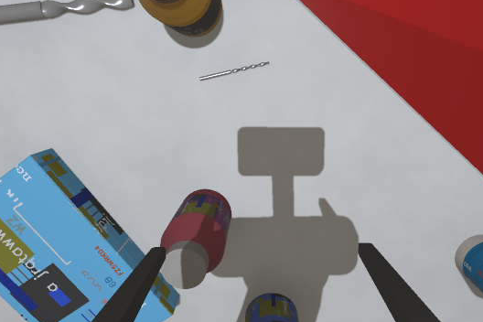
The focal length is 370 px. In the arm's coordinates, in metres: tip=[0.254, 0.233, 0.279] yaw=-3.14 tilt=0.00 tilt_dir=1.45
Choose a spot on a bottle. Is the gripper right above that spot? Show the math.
Bottle: at (196, 239)
Going straight down, the gripper lands at: (260, 152)
Offset right in the picture ≈ -0.045 m
Offset up in the picture ≈ -0.042 m
Picture right, in the arm's axes = (cos(yaw), sin(yaw)) = (cos(-3.14), sin(-3.14)) = (-1.000, -0.002)
Picture up, in the arm's axes = (-sin(yaw), cos(yaw)) = (0.002, -1.000)
Move = offset right × picture right + offset up × picture up = -0.045 × (-1.000, -0.002) + (-0.042) × (0.002, -1.000) = (0.045, 0.042) m
Target = tip + move = (0.254, 0.233) + (0.045, 0.042) = (0.299, 0.275) m
Distance to move = √(0.045² + 0.042²) = 0.062 m
Lined up (within 0.02 m)? 0.062 ≥ 0.02, so no
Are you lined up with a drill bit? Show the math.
Drill bit: at (230, 71)
Going straight down, the gripper lands at: (260, 152)
Offset right in the picture ≈ -0.024 m
Offset up in the picture ≈ 0.069 m
Picture right, in the arm's axes = (cos(yaw), sin(yaw)) = (cos(-3.14), sin(-3.14)) = (-1.000, -0.002)
Picture up, in the arm's axes = (-sin(yaw), cos(yaw)) = (0.002, -1.000)
Move = offset right × picture right + offset up × picture up = -0.024 × (-1.000, -0.002) + 0.069 × (0.002, -1.000) = (0.024, -0.069) m
Target = tip + move = (0.254, 0.233) + (0.024, -0.069) = (0.278, 0.164) m
Distance to move = √(0.024² + (-0.069)²) = 0.073 m
Lined up (within 0.02 m)? 0.073 ≥ 0.02, so no
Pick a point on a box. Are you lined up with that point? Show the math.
Box: at (51, 251)
Going straight down, the gripper lands at: (260, 152)
Offset right in the picture ≈ -0.181 m
Offset up in the picture ≈ -0.076 m
Picture right, in the arm's axes = (cos(yaw), sin(yaw)) = (cos(-3.14), sin(-3.14)) = (-1.000, -0.002)
Picture up, in the arm's axes = (-sin(yaw), cos(yaw)) = (0.002, -1.000)
Move = offset right × picture right + offset up × picture up = -0.181 × (-1.000, -0.002) + (-0.076) × (0.002, -1.000) = (0.181, 0.076) m
Target = tip + move = (0.254, 0.233) + (0.181, 0.076) = (0.435, 0.309) m
Distance to move = √(0.181² + 0.076²) = 0.196 m
Lined up (within 0.02 m)? 0.196 ≥ 0.02, so no
